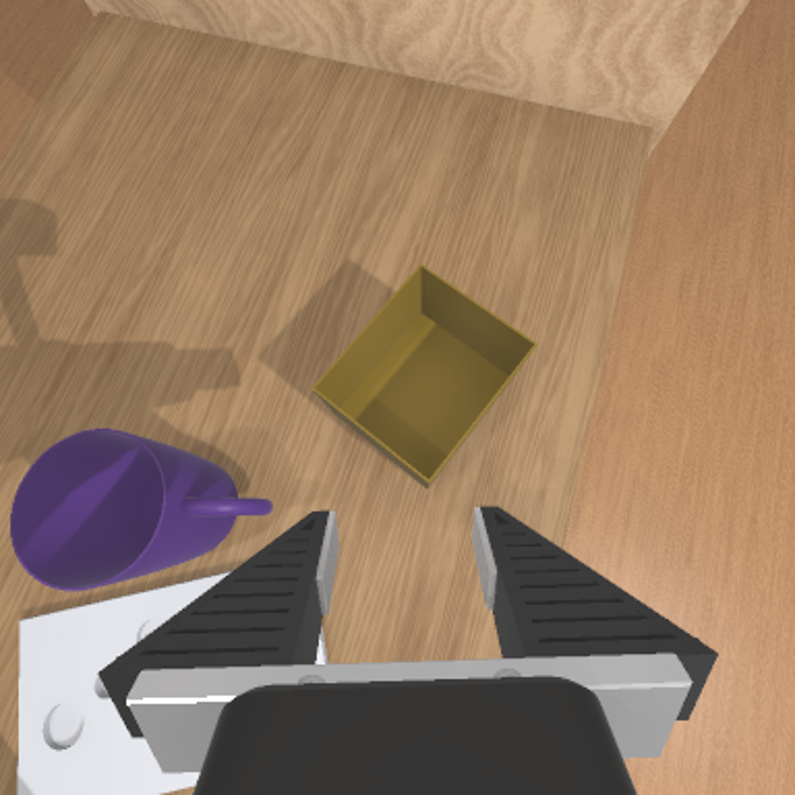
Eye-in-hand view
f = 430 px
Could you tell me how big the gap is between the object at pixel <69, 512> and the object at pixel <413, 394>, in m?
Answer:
0.07
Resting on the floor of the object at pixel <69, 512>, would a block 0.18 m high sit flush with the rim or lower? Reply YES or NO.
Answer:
NO
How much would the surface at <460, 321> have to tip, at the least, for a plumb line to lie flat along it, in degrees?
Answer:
0
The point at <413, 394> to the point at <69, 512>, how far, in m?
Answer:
0.23
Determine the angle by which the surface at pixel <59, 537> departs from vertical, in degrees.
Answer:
1
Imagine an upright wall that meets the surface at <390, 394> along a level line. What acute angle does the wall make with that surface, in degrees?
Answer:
90
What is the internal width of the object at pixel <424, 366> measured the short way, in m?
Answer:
0.09
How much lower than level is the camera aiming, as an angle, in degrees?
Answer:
75
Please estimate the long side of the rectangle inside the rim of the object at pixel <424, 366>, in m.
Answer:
0.10
